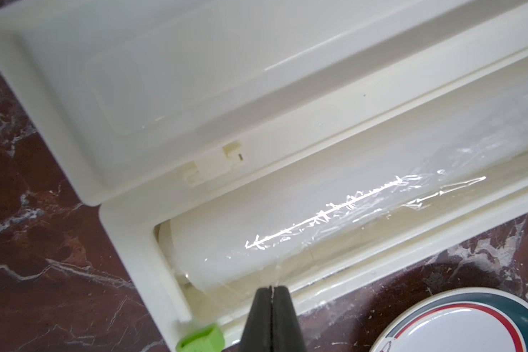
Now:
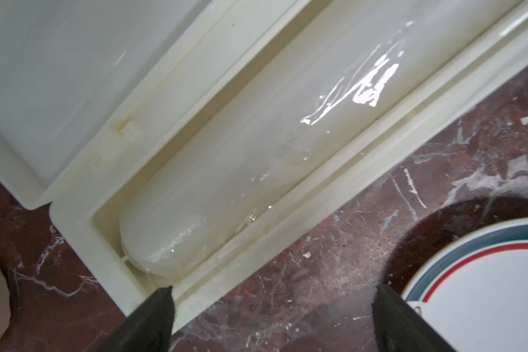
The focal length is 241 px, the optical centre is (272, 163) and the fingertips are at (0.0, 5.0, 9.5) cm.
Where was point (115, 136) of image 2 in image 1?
[223, 157]
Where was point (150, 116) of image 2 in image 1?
[255, 147]
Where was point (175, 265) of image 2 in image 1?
[223, 284]
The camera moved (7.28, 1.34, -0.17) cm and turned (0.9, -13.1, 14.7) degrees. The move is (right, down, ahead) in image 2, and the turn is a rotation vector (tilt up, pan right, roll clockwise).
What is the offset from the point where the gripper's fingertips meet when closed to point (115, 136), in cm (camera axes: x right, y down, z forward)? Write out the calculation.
Match in image 1: (223, 157)
Lens distortion: small
With the camera's turn undone = (223, 157) rotated by (-0.9, 13.1, -14.7) degrees = (279, 166)
Shift in x = 279 − 115 = 164 px
Pixels from centre = 279 − 272 = 7 px
Depth = (focal length × move right − pixels from centre × move ahead) ÷ shift = (241 × 7.28 − 7 × (-0.17)) ÷ 164 = (1754.48 − (-1.19)) ÷ 164 = 1755.67 ÷ 164 = 10.7 cm
Right of the camera = (x − centre x) × depth ÷ focal length = (115 − 272) × 10.7 ÷ 241 = -7.0 cm
Down from the camera = (y − centre y) × depth ÷ focal length = (136 − 163) × 10.7 ÷ 241 = -1.2 cm
From the fingertips = (right, down, depth) − fingertips = (-7.0, -1.2, 10.7) − (0.0, 5.0, 9.5) = (-7.0, -6.2, 1.2) cm
Between the fingers? no
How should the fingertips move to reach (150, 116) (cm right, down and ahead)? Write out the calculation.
Match in image 1: (255, 147)
Lens distortion: small
With the camera's turn undone = (255, 147) rotated by (-0.9, 13.1, -14.7) degrees = (307, 148)
Shift in x = 307 − 150 = 157 px
Pixels from centre = 307 − 272 = 35 px
Depth = (focal length × move right − pixels from centre × move ahead) ÷ shift = (241 × 7.28 − 35 × (-0.17)) ÷ 157 = (1754.48 − (-5.95)) ÷ 157 = 1760.43 ÷ 157 = 11.2 cm
Right of the camera ≈ -5.7 cm
Down from the camera ≈ -2.0 cm
From the fingertips = (right, down, depth) − fingertips = (-5.7, -2.0, 11.2) − (0.0, 5.0, 9.5) = (-5.7, -7.0, 1.7) cm
Between the fingers? no
